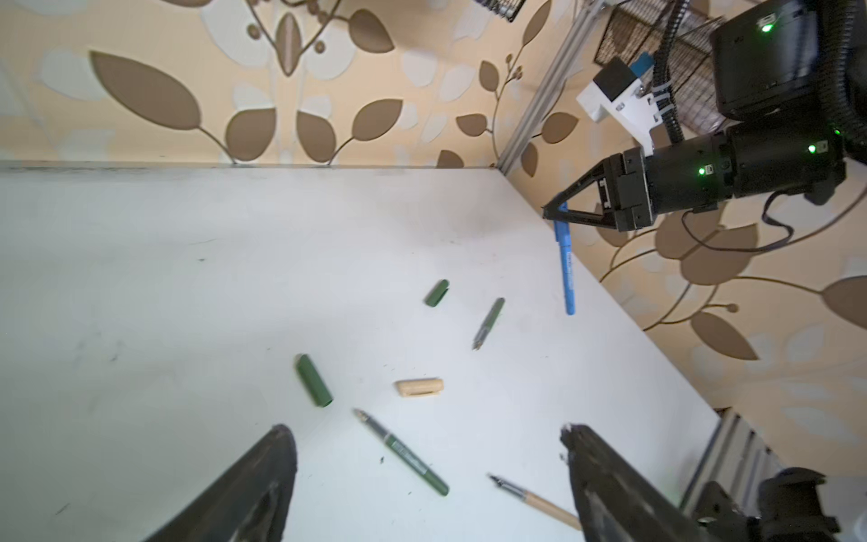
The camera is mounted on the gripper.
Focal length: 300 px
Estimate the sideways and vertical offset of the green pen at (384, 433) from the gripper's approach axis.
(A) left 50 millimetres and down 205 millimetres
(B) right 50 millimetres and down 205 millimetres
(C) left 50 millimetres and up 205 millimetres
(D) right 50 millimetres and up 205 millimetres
(A)
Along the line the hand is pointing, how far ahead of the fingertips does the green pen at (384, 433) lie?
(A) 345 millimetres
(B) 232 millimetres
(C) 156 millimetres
(C)
